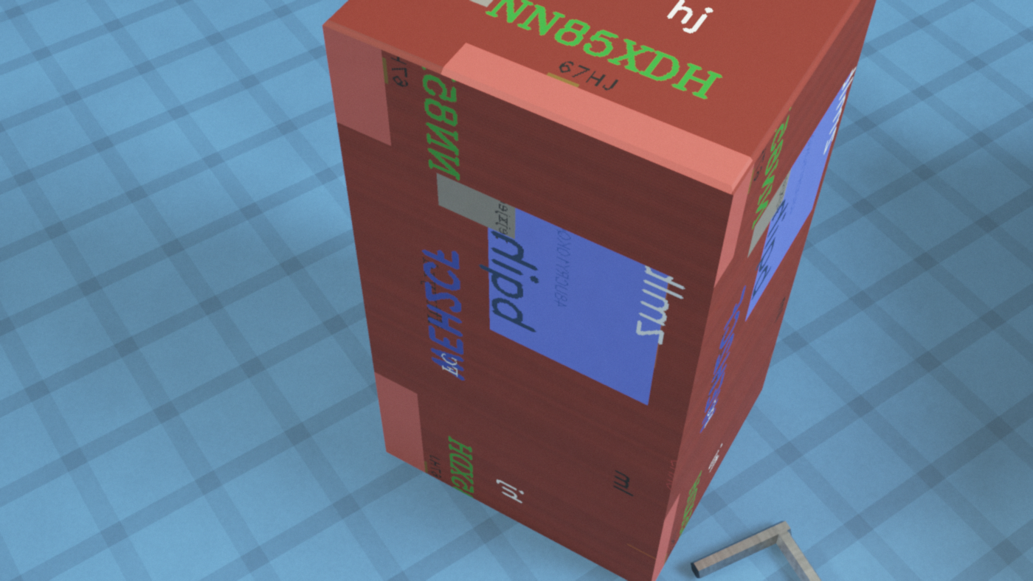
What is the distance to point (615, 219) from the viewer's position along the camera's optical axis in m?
0.19

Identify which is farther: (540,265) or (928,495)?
(928,495)

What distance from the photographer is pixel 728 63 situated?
188 millimetres

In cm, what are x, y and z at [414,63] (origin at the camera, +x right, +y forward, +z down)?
(-1.6, 18.9, -3.4)

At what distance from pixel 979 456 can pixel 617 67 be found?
16.3 centimetres

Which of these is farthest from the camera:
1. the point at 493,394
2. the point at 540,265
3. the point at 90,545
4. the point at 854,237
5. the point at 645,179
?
the point at 854,237

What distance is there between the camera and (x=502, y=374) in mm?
241

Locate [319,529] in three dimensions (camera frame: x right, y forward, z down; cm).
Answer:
(-4.5, 28.5, 5.5)

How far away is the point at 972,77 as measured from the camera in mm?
380

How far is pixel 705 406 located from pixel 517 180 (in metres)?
0.06

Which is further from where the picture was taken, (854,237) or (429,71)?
(854,237)

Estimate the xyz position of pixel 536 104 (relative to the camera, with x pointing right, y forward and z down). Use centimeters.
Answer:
(0.3, 18.2, -2.7)

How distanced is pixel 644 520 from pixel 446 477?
0.183 feet

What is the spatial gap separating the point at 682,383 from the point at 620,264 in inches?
1.07

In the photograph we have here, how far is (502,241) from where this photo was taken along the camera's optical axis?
209mm

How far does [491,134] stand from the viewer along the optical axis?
0.626 feet

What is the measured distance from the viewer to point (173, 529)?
284 millimetres

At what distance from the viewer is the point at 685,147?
0.18 metres

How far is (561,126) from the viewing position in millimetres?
181

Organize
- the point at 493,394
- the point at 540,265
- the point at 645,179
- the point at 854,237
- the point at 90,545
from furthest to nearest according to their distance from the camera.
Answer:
the point at 854,237 > the point at 90,545 > the point at 493,394 > the point at 540,265 > the point at 645,179

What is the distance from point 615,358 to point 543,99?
0.177 ft

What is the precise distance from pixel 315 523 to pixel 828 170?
17.6cm
